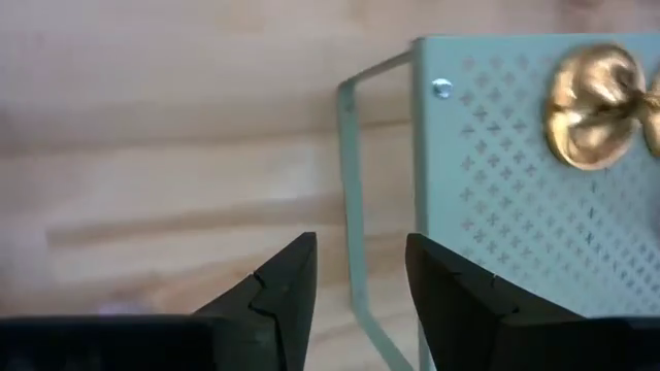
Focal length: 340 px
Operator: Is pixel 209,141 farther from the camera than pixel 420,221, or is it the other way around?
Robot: Pixel 209,141 is the more distant one.
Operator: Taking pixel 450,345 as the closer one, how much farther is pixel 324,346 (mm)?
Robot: Approximately 258 millimeters.
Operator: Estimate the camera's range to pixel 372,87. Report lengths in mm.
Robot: It's about 298 millimeters away.
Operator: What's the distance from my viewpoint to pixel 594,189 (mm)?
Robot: Its depth is about 208 millimeters.
